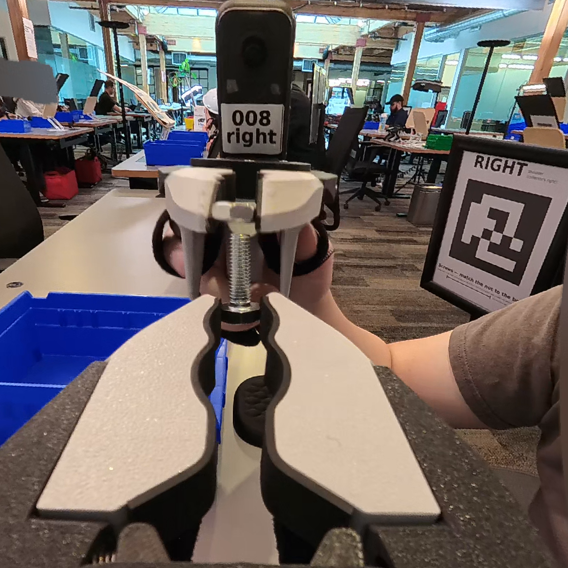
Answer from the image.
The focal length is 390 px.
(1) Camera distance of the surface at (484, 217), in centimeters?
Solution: Approx. 76.0 centimeters
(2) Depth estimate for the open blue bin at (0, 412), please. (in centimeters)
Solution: Approx. 36.1 centimeters
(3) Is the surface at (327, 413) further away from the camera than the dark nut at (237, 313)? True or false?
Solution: False
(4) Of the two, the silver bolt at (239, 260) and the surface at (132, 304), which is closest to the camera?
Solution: The silver bolt at (239, 260)
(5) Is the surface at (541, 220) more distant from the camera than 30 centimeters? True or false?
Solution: True
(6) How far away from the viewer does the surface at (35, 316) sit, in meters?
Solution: Approx. 0.534 meters
